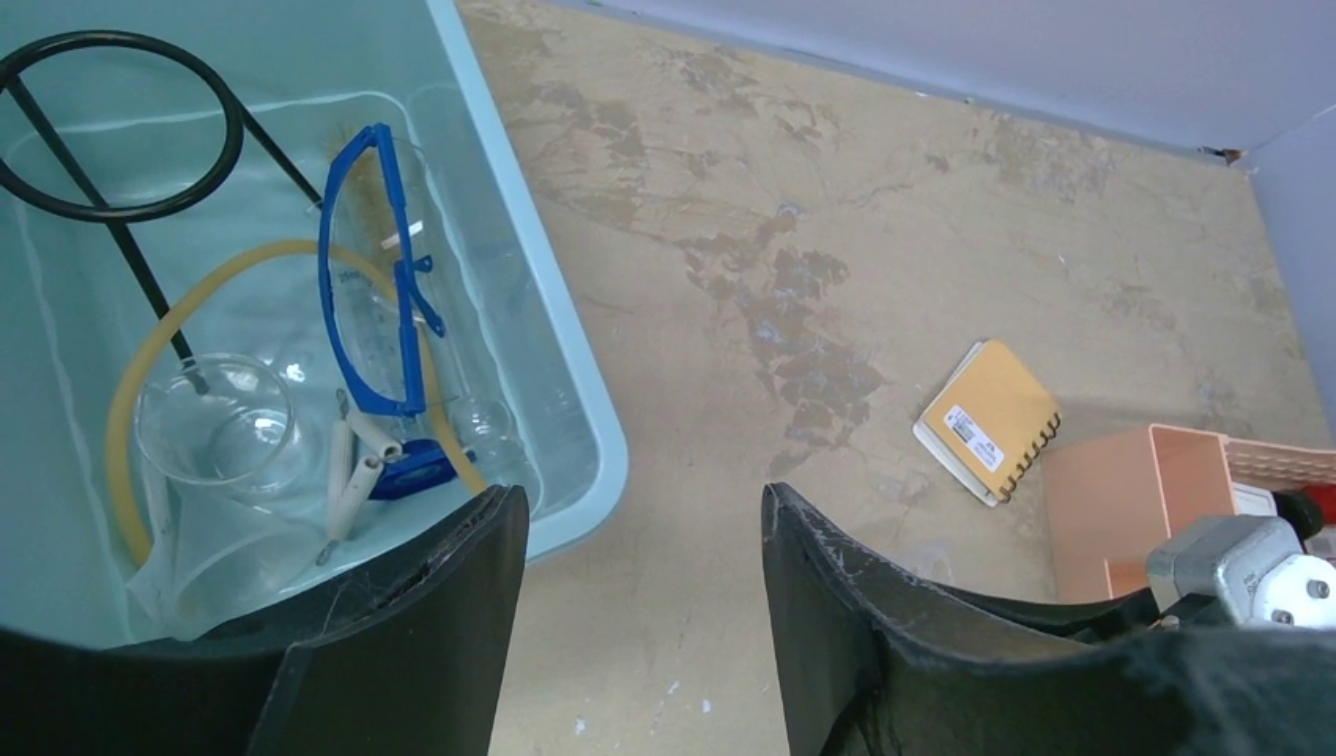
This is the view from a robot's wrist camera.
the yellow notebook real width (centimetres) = 8.3
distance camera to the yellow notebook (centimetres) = 48.3
